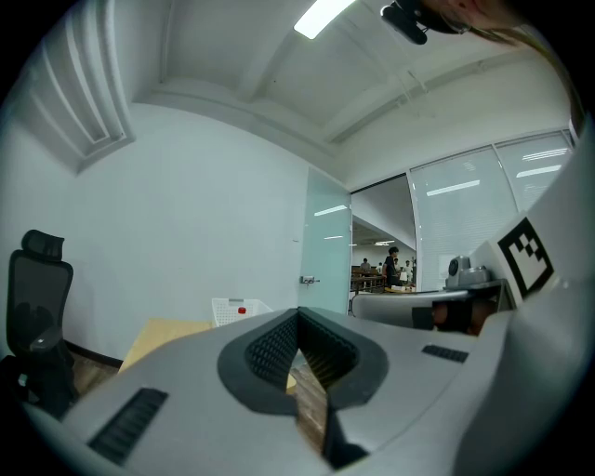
The point at [295, 143] is how far from the camera? I need it in m. Answer: 1.91 m
The point at [422, 240] is how far from the camera? I need it in m. Answer: 1.23 m
The point at [264, 123] is how far from the camera? I need it in m. Answer: 1.61 m
The point at [182, 214] is how far from the camera? I need it in m. Answer: 0.93 m
